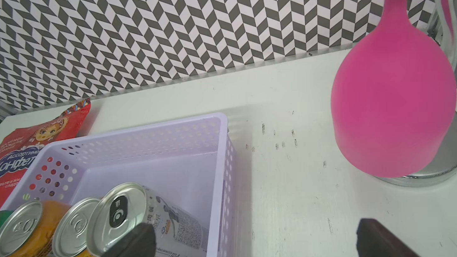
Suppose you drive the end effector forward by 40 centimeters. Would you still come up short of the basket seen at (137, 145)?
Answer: No.
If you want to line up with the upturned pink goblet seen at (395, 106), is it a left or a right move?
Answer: Right.
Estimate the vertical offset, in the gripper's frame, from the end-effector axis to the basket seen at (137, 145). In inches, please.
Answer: Down by 5.0 inches.
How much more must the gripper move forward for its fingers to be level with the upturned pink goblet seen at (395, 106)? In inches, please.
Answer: Approx. 1.9 inches.
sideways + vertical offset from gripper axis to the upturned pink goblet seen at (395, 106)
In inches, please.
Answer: Right by 3.5 inches, up by 1.3 inches.
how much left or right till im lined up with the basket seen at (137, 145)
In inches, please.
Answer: Left by 7.1 inches.
